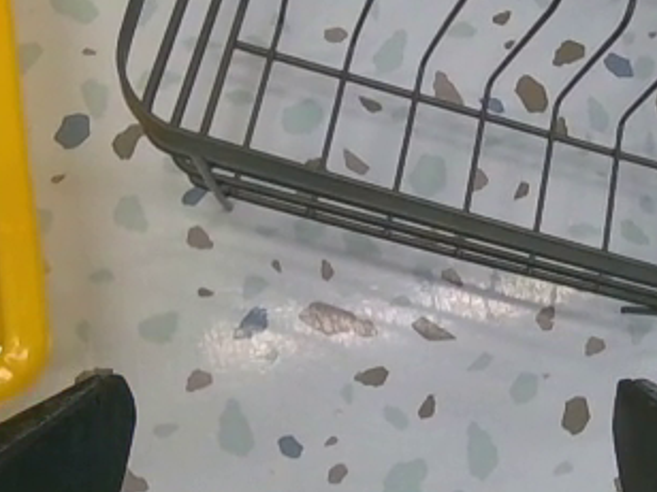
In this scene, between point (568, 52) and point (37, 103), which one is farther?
point (568, 52)

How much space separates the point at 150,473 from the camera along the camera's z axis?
307 mm

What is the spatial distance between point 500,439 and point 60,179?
200 mm

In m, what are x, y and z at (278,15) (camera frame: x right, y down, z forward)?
(-0.021, -0.100, 0.365)

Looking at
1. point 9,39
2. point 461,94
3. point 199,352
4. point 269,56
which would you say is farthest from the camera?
point 461,94

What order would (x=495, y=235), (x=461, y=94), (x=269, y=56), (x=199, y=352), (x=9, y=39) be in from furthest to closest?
1. (x=461, y=94)
2. (x=269, y=56)
3. (x=199, y=352)
4. (x=9, y=39)
5. (x=495, y=235)

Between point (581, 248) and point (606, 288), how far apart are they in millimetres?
104

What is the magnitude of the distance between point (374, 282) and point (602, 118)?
5.36 inches

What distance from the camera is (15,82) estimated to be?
0.279m

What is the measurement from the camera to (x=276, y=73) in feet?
1.175

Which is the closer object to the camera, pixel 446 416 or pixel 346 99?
pixel 446 416

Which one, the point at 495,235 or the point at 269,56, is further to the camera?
the point at 269,56

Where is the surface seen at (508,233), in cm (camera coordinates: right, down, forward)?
(5.2, -0.4, 23.6)

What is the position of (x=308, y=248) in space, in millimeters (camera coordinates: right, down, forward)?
(-8, 1, 339)

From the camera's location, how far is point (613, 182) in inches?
14.40

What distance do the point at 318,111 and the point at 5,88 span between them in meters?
0.128

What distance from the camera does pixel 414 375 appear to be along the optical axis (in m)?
0.331

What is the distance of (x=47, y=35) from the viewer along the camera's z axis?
1.141 ft

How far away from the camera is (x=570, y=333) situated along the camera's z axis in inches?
13.61

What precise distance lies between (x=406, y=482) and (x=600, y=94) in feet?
0.653

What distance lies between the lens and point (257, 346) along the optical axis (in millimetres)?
325

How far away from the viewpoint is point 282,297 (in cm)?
33.2

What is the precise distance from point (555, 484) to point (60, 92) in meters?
0.252
